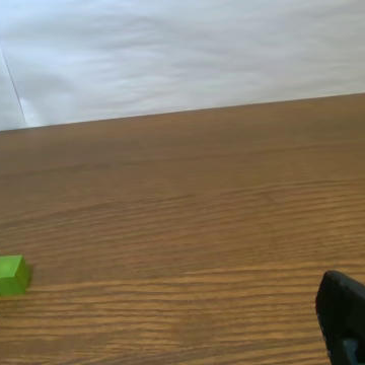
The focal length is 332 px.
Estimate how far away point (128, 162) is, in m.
0.485
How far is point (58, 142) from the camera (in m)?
0.559
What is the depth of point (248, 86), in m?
0.599
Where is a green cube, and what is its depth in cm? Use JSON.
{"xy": [10, 274], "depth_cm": 29.6}
